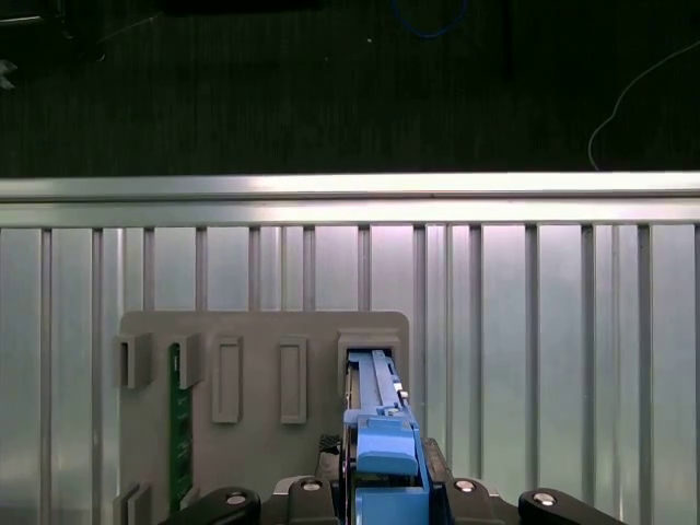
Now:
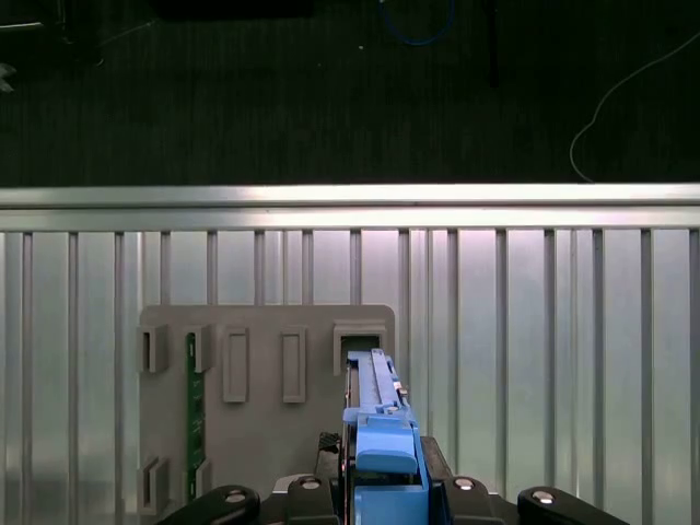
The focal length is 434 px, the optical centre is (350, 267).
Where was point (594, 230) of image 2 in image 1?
[639, 225]
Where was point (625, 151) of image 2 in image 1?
[647, 146]
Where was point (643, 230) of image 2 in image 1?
[696, 225]
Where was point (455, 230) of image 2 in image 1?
[478, 225]
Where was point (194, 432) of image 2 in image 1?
[178, 457]
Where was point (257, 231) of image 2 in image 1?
[252, 227]
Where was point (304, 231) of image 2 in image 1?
[305, 227]
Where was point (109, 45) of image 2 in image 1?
[111, 40]
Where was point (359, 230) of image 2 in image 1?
[368, 225]
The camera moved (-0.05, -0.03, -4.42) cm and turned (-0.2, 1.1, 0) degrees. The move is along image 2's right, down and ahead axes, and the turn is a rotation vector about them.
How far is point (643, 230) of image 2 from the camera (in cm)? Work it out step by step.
In image 1: (696, 225)
Lens distortion: small
With the camera's turn undone = (696, 225) rotated by (0.2, -1.1, 0) degrees = (683, 224)
Disparity in x = 683 - 643 = 40 px
Pixels from centre = 683 - 350 = 333 px
Depth = (focal length * move right - pixels from centre * move ahead) / disparity = (434 * (-0.05) - 333 * (-4.42)) / 40 = (-21.7 - (-1471.86)) / 40 = 1450.16 / 40 = 36.3 cm
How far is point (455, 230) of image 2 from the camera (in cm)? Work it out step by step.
In image 1: (478, 225)
Lens distortion: small
With the camera's turn undone = (478, 225) rotated by (0.2, -1.1, 0) degrees = (469, 224)
Disparity in x = 469 - 455 = 14 px
Pixels from centre = 469 - 350 = 119 px
Depth = (focal length * move right - pixels from centre * move ahead) / disparity = (434 * (-0.05) - 119 * (-4.42)) / 14 = (-21.7 - (-525.98)) / 14 = 504.28 / 14 = 36.0 cm
